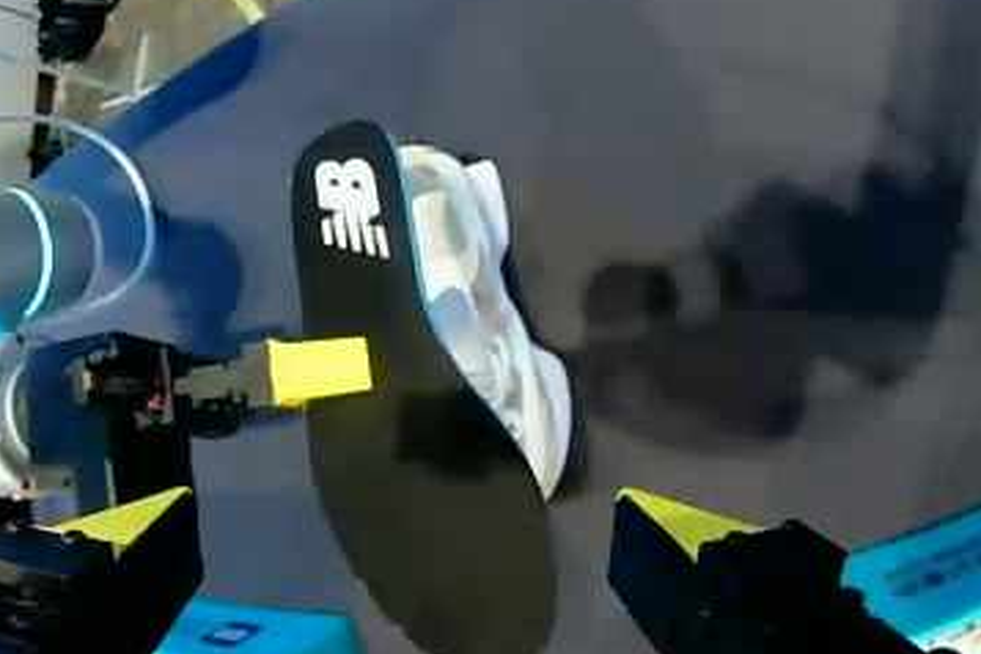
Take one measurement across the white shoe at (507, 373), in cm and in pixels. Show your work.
True span ≈ 26.4 cm
Edges: (431, 149), (549, 495)
Span in the image = √((549 - 431)² + (495 - 149)²) = 366 px
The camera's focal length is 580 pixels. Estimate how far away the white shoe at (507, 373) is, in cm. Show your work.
Depth = focal length · true span / span in the image = 580 · 26.4 / 366 = 41.8 cm
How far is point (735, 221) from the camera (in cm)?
38.6
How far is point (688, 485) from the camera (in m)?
0.39
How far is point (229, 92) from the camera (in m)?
0.61
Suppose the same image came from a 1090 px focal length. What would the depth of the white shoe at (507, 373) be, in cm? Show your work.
Depth = focal length · true span / span in the image = 1090 · 26.4 / 366 = 78.6 cm
